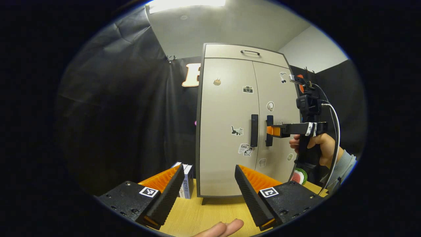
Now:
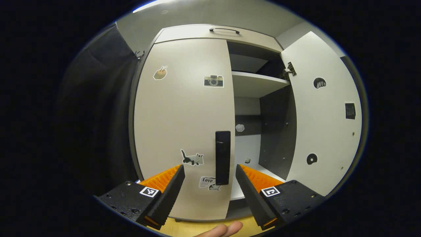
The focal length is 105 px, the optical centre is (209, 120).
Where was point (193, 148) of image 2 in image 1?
[238, 125]
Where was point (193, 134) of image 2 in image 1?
[238, 116]
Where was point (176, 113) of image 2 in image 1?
[229, 105]
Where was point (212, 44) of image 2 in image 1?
[244, 64]
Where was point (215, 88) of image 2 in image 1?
[249, 94]
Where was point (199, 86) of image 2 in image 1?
[241, 93]
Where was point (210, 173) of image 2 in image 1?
[246, 141]
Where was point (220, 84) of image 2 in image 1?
[251, 91]
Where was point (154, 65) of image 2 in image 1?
[211, 75]
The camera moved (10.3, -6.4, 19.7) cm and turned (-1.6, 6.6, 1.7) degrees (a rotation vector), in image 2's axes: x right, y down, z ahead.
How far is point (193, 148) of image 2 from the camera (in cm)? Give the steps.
In image 1: (238, 125)
Lens distortion: too large to triangulate
Depth ≈ 22.4 cm
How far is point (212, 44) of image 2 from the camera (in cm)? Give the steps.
In image 1: (244, 64)
Lens distortion: too large to triangulate
Depth ≈ 24.1 cm
